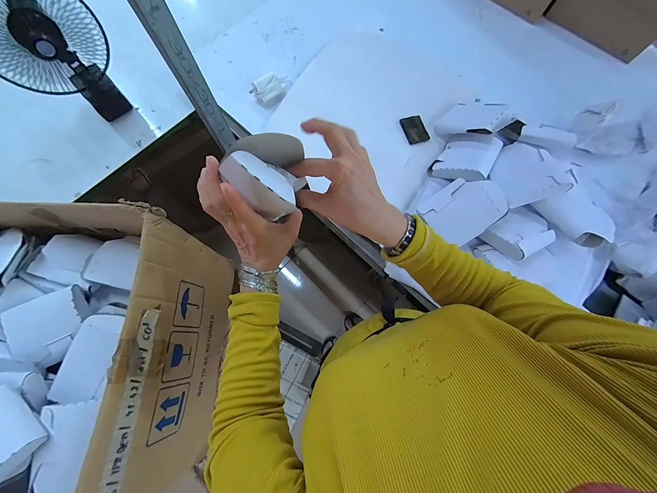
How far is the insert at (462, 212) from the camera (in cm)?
56.4
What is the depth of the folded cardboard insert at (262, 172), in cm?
30.2
